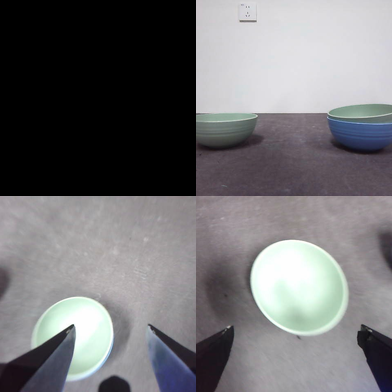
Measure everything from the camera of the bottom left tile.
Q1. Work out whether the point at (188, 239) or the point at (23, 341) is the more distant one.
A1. the point at (188, 239)

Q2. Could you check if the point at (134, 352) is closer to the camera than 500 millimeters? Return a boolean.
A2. true

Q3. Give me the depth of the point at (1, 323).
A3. ~397 millimeters

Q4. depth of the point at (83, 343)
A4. ~358 millimeters

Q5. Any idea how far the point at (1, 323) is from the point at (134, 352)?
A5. ~276 millimeters

